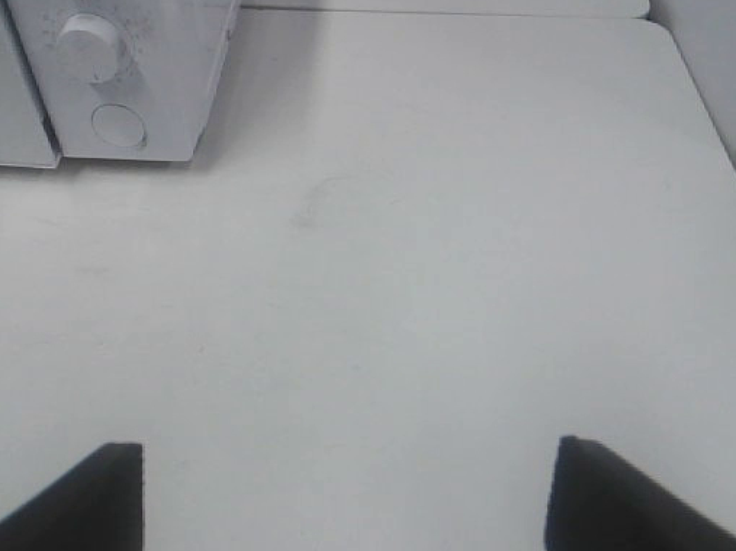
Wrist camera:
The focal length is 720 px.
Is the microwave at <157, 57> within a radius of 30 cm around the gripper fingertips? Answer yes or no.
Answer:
no
